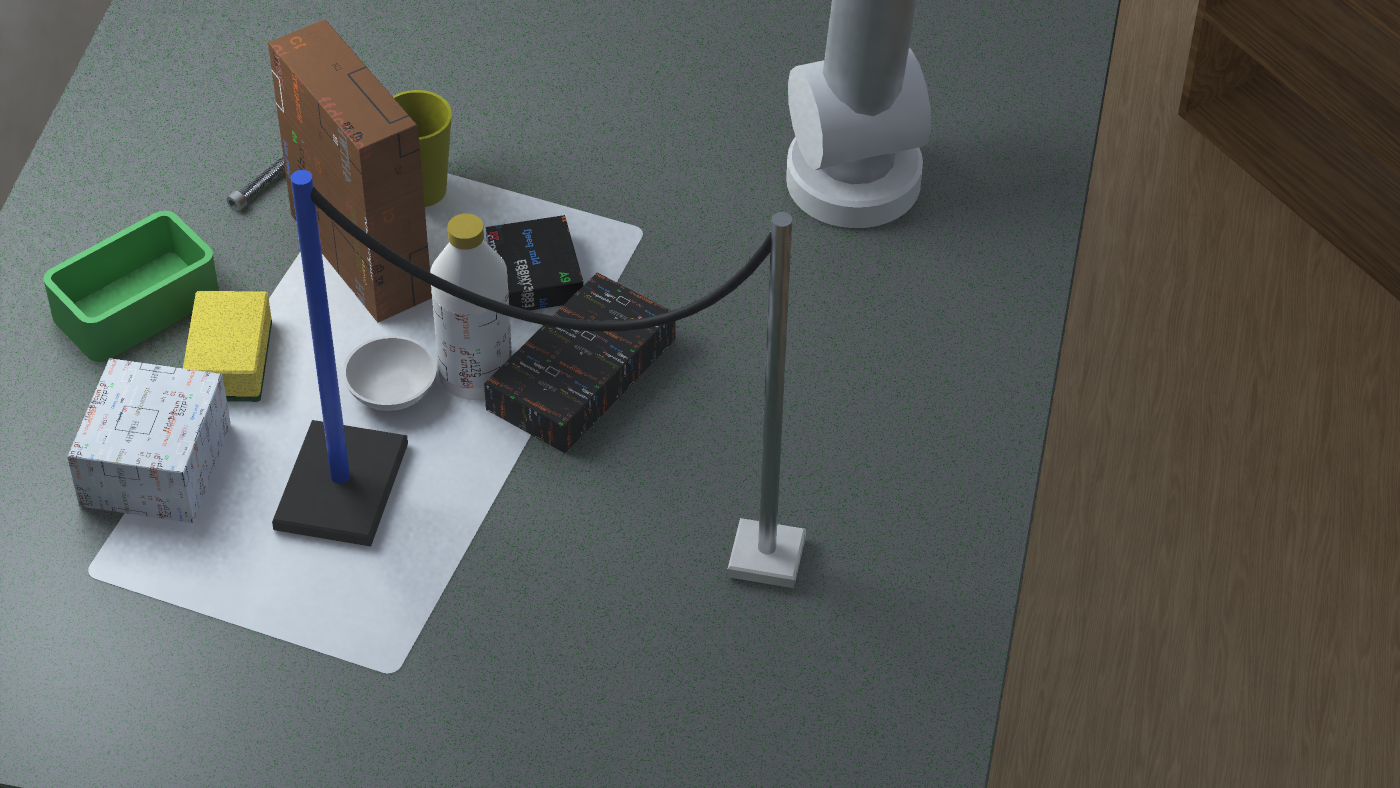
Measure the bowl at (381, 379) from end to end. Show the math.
Physical span ≈ 7.3 cm
Endpoints: (360, 401), (419, 342)
Apparent span = √((419 - 360)² + (401 - 342)²) = 83 px
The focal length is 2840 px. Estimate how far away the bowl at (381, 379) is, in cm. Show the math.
Depth = focal length · physical span / apparent span = 2840 · 7.3 / 83 = 249.8 cm
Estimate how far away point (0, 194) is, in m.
3.03
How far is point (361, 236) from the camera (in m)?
2.19
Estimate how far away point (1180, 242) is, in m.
3.82
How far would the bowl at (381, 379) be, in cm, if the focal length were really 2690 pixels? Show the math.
Depth = focal length · physical span / apparent span = 2690 · 7.3 / 83 = 236.6 cm
